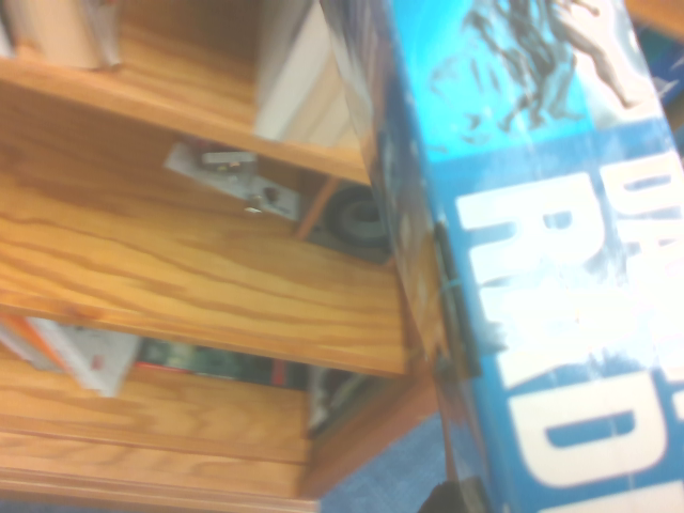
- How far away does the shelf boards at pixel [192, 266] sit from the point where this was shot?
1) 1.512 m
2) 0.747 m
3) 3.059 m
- 2
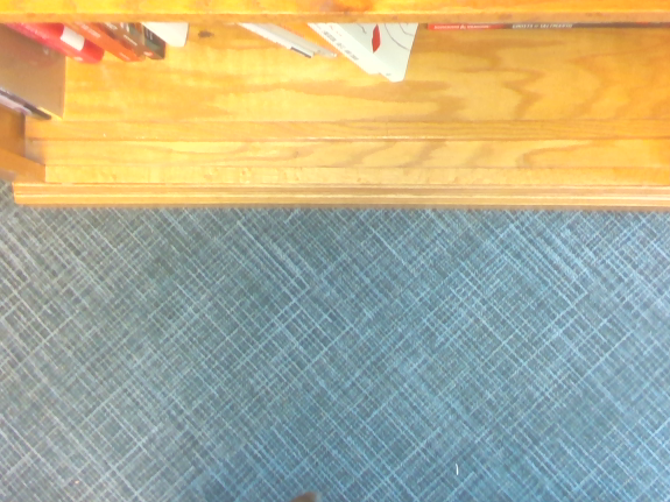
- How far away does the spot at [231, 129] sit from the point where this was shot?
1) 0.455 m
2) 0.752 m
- 2
